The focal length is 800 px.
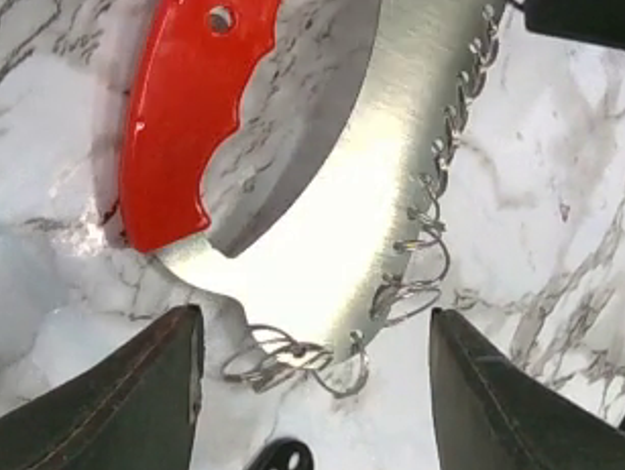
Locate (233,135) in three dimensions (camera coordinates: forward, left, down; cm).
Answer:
(22.0, 2.2, -2.7)

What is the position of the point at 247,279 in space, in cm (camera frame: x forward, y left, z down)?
(22.0, 1.8, 1.2)

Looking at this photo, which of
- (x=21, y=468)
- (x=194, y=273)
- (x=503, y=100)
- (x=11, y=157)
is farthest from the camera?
(x=503, y=100)

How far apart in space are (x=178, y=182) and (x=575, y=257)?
0.19m

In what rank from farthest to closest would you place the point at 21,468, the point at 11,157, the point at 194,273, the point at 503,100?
the point at 503,100 > the point at 194,273 > the point at 11,157 > the point at 21,468

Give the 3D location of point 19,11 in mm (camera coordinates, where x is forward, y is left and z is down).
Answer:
(182, 66, -51)

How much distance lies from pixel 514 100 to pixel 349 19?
0.09 meters

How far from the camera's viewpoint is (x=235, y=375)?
0.23 metres

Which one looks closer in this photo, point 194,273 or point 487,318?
point 194,273

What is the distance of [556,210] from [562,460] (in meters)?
0.26

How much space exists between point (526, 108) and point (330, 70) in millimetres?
99

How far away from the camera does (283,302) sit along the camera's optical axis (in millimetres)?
225

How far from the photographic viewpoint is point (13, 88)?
18.2cm

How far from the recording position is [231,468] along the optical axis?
8.89 inches

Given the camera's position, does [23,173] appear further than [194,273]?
No

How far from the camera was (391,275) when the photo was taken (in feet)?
0.77

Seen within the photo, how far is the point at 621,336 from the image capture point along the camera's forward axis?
357 millimetres

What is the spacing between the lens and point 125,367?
0.11m

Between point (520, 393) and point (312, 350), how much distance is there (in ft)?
0.45

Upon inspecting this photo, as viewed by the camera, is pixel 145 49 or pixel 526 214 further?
pixel 526 214

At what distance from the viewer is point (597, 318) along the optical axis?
0.34m

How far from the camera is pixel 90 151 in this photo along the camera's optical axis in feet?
0.64

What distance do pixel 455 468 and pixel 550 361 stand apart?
0.22m
